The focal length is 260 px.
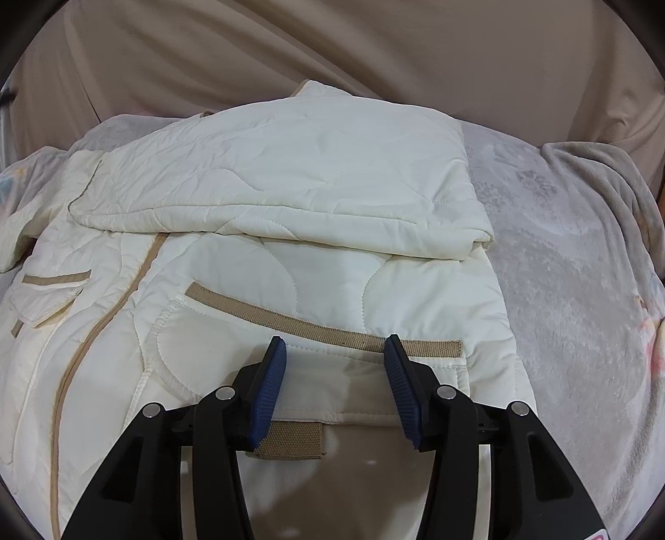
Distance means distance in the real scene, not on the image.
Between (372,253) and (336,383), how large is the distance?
0.076 metres

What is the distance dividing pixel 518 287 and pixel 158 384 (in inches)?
9.94

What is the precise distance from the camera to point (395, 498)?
0.071m

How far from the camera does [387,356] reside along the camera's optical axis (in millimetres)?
103

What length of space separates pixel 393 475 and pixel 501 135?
48.0cm

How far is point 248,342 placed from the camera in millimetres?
114

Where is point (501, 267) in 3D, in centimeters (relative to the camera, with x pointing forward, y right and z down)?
(18.7, 14.3, -0.4)

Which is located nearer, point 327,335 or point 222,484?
point 222,484

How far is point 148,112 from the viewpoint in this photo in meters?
0.359

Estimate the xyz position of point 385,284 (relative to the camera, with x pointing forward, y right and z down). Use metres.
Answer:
(0.136, 0.028, 0.008)

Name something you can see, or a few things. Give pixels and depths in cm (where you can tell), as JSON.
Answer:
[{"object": "tan pocket band", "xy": [326, 333]}, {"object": "cream quilted jacket", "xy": [258, 267], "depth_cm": 14.6}, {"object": "tan zipper strip", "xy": [98, 328]}, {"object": "grey blanket", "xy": [564, 271]}, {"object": "curtain", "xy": [375, 49]}]

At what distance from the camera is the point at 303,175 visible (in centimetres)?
18.2

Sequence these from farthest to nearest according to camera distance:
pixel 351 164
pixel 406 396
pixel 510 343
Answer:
pixel 351 164 → pixel 510 343 → pixel 406 396

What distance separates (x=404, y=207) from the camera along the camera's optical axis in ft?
0.531

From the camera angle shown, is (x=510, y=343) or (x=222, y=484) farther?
(x=510, y=343)

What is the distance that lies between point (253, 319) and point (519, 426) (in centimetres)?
12.0

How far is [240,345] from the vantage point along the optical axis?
0.370ft

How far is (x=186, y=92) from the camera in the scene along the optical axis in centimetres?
33.6
